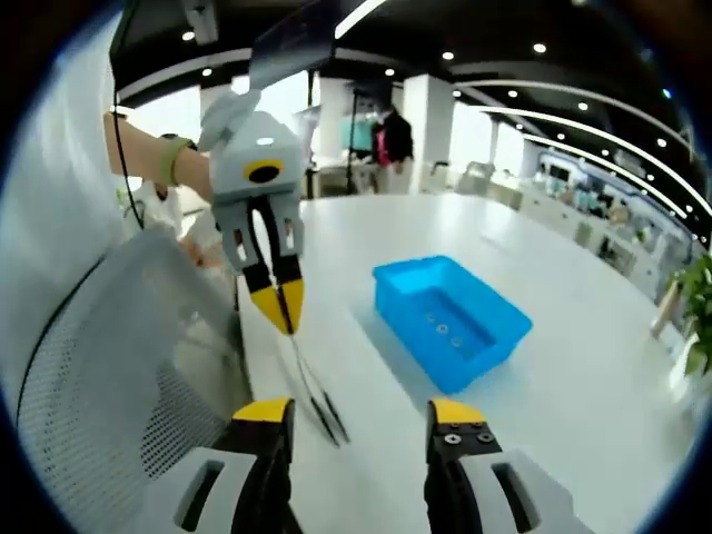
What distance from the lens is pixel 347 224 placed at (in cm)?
56.3

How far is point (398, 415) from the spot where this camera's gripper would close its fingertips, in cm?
8.2

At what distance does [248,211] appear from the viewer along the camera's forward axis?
19.0 cm

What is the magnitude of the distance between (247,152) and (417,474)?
0.271 metres

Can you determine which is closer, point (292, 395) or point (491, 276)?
point (292, 395)

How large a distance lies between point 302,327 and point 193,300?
0.136 meters

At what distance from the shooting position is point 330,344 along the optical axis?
25.0 centimetres

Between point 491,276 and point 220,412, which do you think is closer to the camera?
point 220,412

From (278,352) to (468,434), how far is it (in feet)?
0.688

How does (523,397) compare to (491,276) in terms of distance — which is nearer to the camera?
(523,397)

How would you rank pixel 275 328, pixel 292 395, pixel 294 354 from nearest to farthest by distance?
pixel 292 395, pixel 294 354, pixel 275 328

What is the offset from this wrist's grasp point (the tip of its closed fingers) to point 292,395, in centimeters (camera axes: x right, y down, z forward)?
(-6.5, 3.9, 6.8)

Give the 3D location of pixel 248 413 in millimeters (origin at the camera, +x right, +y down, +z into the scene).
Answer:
(-45, 53, 79)

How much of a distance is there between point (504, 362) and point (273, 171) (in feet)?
0.992

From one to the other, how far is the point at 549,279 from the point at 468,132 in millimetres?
4797

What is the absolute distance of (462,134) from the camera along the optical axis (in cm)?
360.5

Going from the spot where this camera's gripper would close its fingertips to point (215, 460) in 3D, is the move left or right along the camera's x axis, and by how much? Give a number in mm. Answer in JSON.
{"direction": "left", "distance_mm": 46}

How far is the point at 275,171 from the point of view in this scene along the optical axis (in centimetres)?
16.1

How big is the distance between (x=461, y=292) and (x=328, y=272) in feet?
0.665

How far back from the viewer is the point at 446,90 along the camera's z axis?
276.9cm

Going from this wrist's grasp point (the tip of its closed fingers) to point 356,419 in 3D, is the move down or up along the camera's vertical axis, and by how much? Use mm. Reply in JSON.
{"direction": "down", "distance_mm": 53}

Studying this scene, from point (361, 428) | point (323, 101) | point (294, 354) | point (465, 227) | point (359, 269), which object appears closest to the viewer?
point (361, 428)

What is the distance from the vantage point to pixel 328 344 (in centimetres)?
24.9

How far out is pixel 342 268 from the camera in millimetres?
385

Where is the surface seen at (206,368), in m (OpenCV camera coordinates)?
(-0.158, 0.087, 0.197)

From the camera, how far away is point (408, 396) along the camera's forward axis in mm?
198

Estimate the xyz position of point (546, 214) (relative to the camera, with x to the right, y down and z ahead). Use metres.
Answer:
(1.996, -0.754, 1.839)
